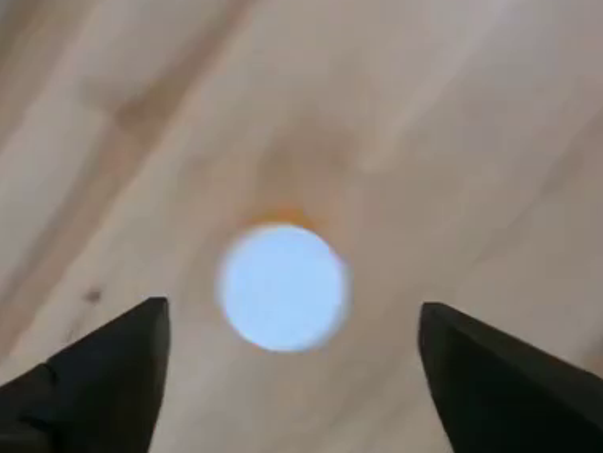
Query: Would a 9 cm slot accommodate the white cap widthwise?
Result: yes
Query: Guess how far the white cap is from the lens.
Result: 18.0 cm
